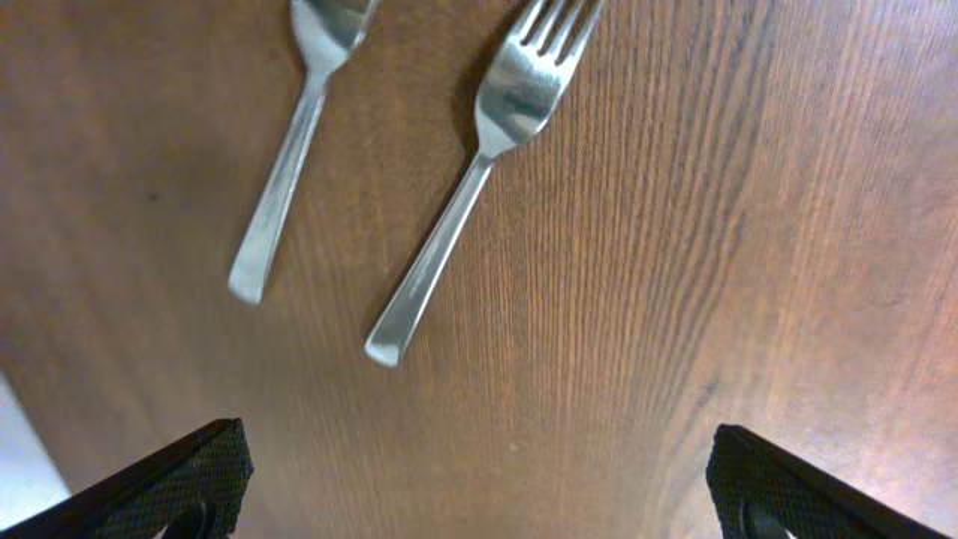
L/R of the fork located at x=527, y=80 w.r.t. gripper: right
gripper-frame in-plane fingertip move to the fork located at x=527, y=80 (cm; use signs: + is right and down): 1.8, -6.0
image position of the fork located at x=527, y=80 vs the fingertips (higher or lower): higher
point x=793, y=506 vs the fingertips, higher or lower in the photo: lower
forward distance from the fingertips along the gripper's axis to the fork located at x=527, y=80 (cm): 10.9
